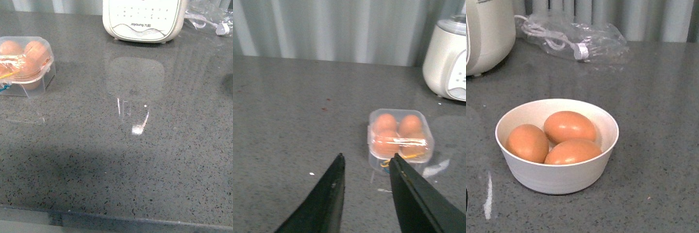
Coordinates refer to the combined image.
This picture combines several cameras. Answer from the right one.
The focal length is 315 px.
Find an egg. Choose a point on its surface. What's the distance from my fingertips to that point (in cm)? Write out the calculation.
Where the fingertips would meet: pixel (587, 190), depth: about 10.0 cm
Egg: pixel (569, 127), depth: about 32.1 cm
Forward = object depth - fingertip depth = 32.1 - 10.0 = 22.1 cm
Right of the fingertips: about -0.1 cm
Down from the fingertips: about -1.4 cm
Straight-line distance = sqrt(forward^2 + right^2 + down^2) = sqrt(22.1^2 + (-0.1)^2 + (-1.4)^2) = 22.1 cm
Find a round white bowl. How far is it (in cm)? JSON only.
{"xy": [558, 175], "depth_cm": 26.2}
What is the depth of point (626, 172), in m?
0.317
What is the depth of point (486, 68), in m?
0.510
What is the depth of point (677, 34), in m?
0.710
